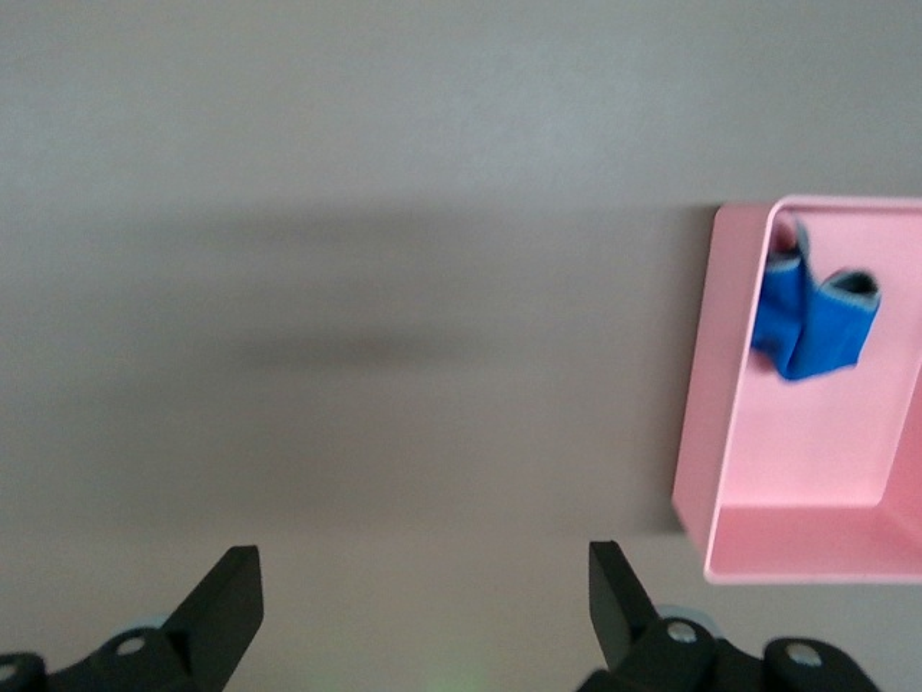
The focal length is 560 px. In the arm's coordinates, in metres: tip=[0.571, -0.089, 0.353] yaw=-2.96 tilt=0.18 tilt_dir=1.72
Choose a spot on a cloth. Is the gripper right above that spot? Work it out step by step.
Cloth: at (816, 325)
Spot straight below the gripper: (449, 298)
Offset right in the picture: about 0.297 m
Offset up in the picture: about -0.012 m
Picture right, in the arm's axes = (cos(yaw), sin(yaw)) = (cos(-2.96), sin(-2.96)) = (-0.984, -0.181)
Picture up, in the arm's axes = (-sin(yaw), cos(yaw)) = (0.181, -0.984)
Move = offset right * picture right + offset up * picture up = 0.297 * (-0.984, -0.181) + (-0.012) * (0.181, -0.984) = (-0.294, -0.042) m
New position = tip + move = (0.571, -0.089) + (-0.294, -0.042) = (0.277, -0.131) m
Length of the move = sqrt((-0.294)^2 + (-0.042)^2) = 0.297 m
Lined up (within 0.02 m)? 0.297 >= 0.02, so no
